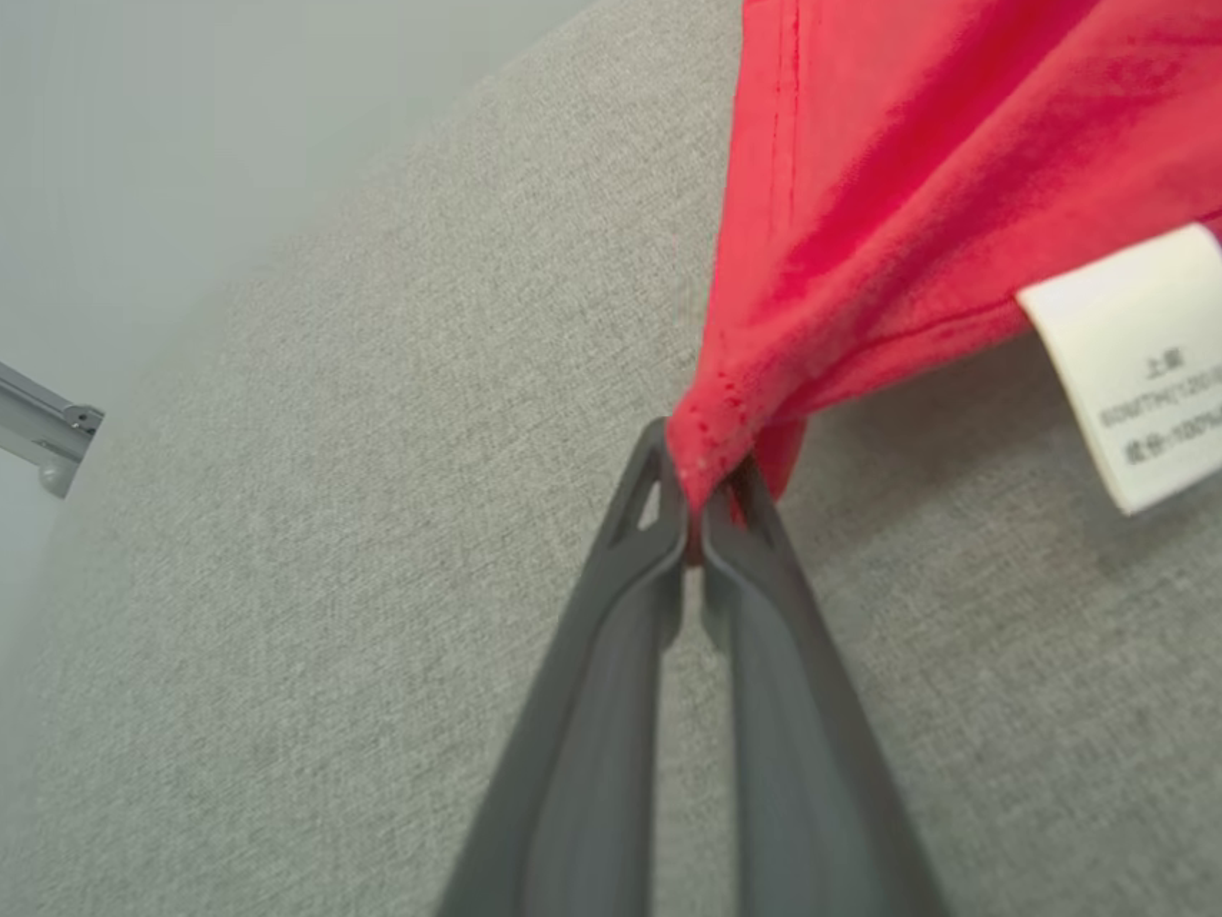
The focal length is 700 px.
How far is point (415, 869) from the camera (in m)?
0.13
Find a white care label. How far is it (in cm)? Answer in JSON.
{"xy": [1145, 364], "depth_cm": 8.8}
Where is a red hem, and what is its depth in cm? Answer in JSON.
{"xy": [709, 444], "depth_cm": 9.7}
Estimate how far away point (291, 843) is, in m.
0.14
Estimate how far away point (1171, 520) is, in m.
0.10
